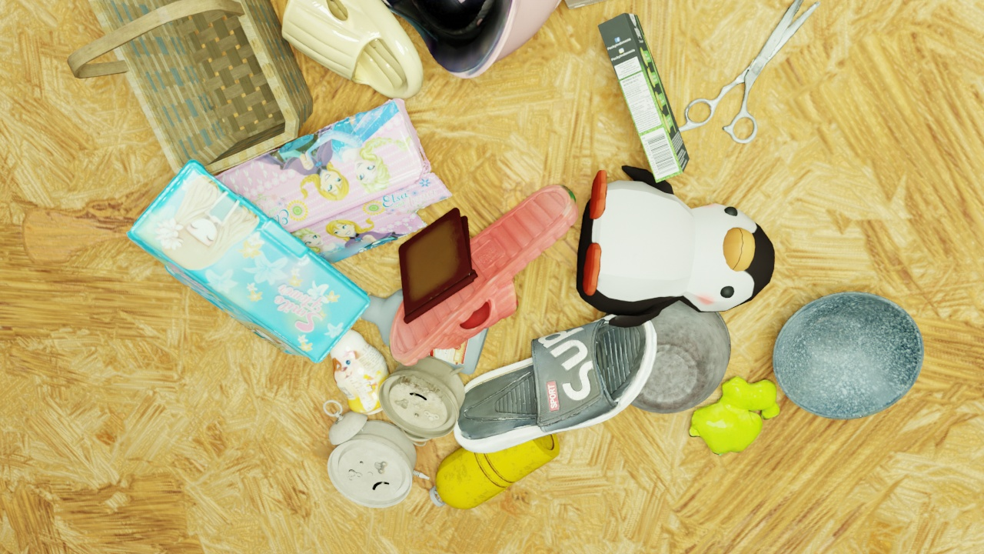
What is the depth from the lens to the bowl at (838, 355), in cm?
71.4
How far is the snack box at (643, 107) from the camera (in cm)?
65.6
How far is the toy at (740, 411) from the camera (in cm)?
77.1
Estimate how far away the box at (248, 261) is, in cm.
73.1
